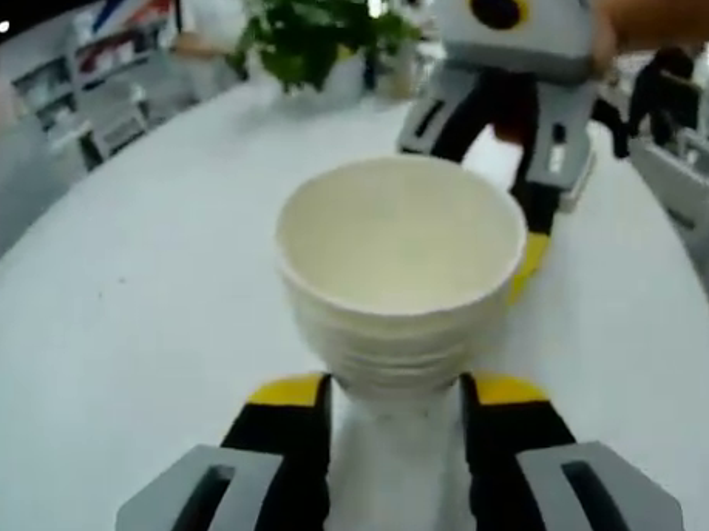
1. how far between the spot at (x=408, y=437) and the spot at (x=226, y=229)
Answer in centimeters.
It's about 28.8 cm.
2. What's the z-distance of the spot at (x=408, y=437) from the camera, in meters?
Maybe 0.170 m.
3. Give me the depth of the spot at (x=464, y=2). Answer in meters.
Depth: 0.107 m.
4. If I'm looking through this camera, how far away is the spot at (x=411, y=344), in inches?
Around 3.1 in.
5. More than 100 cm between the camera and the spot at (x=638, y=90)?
Yes
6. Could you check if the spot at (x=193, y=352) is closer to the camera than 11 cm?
No
